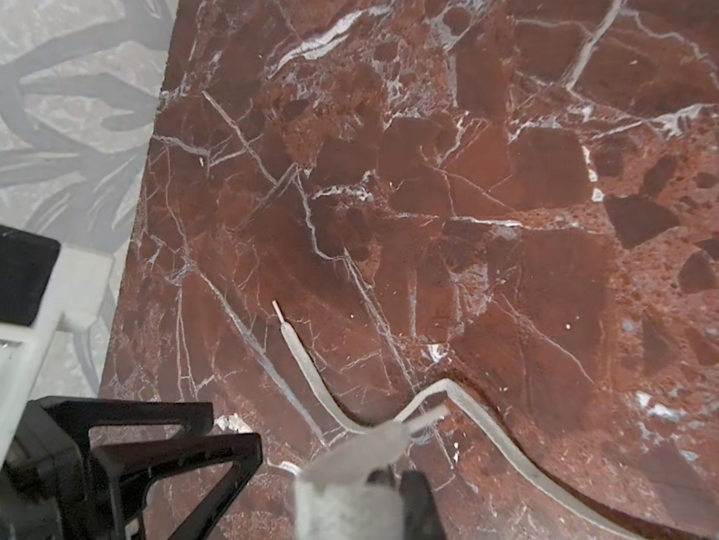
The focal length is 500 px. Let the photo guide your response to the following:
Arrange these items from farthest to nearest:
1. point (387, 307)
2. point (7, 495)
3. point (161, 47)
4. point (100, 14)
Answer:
point (161, 47) > point (100, 14) > point (387, 307) > point (7, 495)

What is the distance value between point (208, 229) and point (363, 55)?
0.658 ft

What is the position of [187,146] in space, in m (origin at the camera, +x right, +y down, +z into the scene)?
(-0.160, -0.110, 0.474)

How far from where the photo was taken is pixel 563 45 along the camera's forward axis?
0.249 meters

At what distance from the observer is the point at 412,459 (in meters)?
0.306

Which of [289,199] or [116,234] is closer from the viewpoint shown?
[289,199]

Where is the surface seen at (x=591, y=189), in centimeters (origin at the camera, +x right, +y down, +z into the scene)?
(11.6, -3.8, 24.0)

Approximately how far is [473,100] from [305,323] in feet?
0.602

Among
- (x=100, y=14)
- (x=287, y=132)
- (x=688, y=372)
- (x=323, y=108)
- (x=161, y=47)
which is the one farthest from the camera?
(x=161, y=47)

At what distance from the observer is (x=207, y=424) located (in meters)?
0.294

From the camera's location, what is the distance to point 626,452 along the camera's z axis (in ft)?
0.760

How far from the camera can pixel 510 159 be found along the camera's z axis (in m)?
0.268

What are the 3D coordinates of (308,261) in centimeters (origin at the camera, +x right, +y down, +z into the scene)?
(-3.6, -0.7, 36.7)

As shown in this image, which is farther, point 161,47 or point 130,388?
point 161,47

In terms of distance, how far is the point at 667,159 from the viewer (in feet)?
0.719

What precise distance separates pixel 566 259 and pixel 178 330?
34.6cm

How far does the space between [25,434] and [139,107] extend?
16.93 inches

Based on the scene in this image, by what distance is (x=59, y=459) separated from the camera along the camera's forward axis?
20.0 centimetres

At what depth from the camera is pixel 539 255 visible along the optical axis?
25.8 centimetres

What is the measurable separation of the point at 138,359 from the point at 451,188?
1.175ft

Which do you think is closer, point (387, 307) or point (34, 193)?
point (387, 307)

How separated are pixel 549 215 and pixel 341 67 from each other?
0.606 ft

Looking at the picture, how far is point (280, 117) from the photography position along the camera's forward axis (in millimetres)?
393
